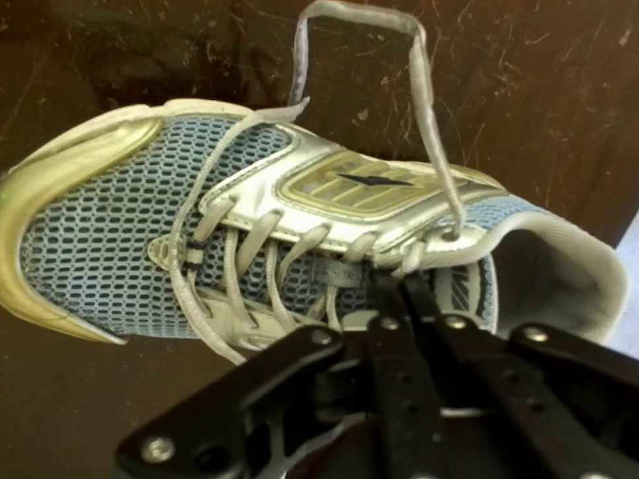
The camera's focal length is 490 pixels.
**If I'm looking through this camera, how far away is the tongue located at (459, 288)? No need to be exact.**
Approximately 17cm.

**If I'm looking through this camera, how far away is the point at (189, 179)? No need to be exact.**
Approximately 18cm.

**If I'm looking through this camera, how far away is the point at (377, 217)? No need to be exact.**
Approximately 18cm.

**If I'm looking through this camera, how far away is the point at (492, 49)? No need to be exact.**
Approximately 30cm.

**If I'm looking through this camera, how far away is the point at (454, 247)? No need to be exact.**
Approximately 16cm.

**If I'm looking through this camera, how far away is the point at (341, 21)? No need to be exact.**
Approximately 27cm.

